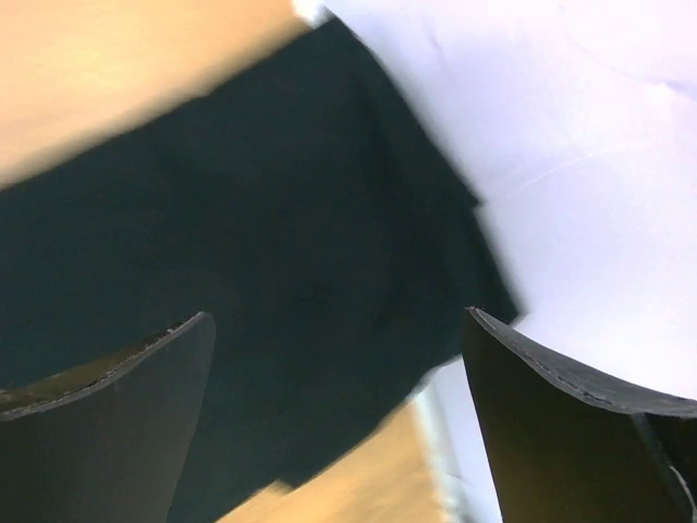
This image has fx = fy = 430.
[request] What's the camera depth reading for the surface at (660, 298)? Roughly is fine.
[reply] 193 millimeters.
[request] Which object lies further away from the lens, the point at (566, 131) or the black t-shirt at (251, 218)?
[reply] The black t-shirt.
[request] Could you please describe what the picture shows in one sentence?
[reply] The picture shows a dark, out-of-focus piece of fabric spread over a light brown surface and a white surface, with two dark gripper fingers visible at the lower edges.
[request] I want to know how far the surface at (511, 50) is from the camera. Roughly is fine.
[reply] 208 millimeters.
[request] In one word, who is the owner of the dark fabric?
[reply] Unknown
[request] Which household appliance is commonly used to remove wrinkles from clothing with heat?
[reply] A clothes iron
[request] depth from camera for the surface at (338, 170)
Roughly is fine.
[reply] 289 millimeters.
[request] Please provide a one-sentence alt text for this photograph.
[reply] A blurry close-up from a gripper camera shows a dark cloth lying across a wooden-looking surface and a white area.
